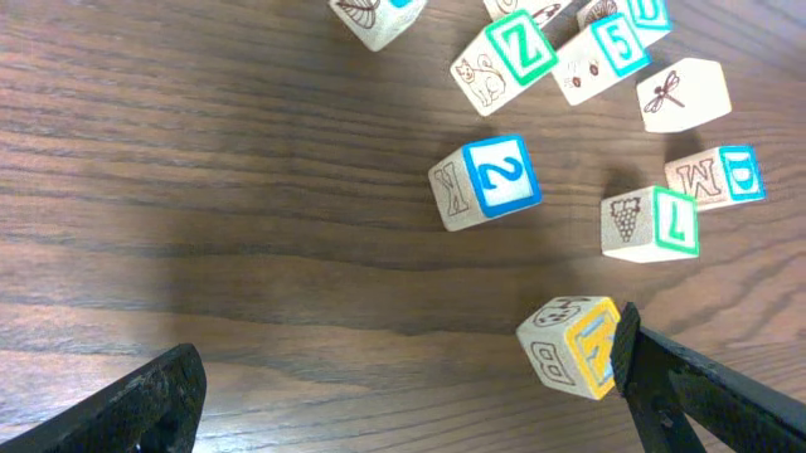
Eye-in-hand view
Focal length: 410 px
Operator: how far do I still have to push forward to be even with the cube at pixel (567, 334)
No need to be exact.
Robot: Around 5 cm.
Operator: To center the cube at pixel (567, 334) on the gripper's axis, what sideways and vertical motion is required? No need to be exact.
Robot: 6 cm right, then 3 cm down.
